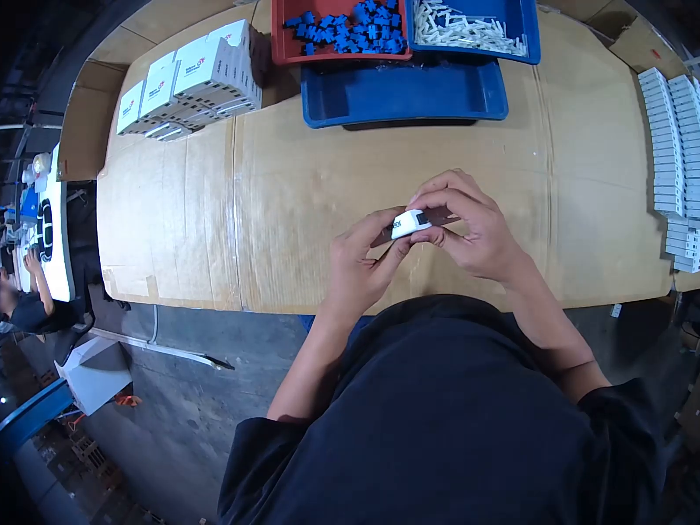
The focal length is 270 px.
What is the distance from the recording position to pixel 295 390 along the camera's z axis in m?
0.36

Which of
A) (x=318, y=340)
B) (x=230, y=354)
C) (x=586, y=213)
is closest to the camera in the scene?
(x=318, y=340)

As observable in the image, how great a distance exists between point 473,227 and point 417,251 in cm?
22.2

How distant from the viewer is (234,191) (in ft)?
1.59

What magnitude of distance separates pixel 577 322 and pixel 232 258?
1.69 m

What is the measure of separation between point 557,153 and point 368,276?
1.506 ft

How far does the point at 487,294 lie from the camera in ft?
1.46

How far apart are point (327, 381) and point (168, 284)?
18.28 inches

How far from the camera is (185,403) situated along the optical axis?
1556 mm

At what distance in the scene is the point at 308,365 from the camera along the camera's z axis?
35.3 centimetres

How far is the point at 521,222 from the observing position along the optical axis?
1.389 ft

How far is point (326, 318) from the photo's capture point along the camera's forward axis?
13.40 inches

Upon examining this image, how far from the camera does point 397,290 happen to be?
48.0 cm

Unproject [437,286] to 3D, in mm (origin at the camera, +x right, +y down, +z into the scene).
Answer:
(153, 42, 458)

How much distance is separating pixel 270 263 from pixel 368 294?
260mm

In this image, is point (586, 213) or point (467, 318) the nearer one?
point (467, 318)

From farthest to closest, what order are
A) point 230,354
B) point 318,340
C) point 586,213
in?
point 230,354 → point 586,213 → point 318,340

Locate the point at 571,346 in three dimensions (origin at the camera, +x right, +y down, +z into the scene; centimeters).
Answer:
(31.8, 12.1, 27.8)

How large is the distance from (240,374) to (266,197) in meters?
1.31

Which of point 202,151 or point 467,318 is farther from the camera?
point 202,151

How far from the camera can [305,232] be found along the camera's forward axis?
1.583 ft

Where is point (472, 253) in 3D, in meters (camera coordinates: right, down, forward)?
(0.125, -0.010, 0.258)
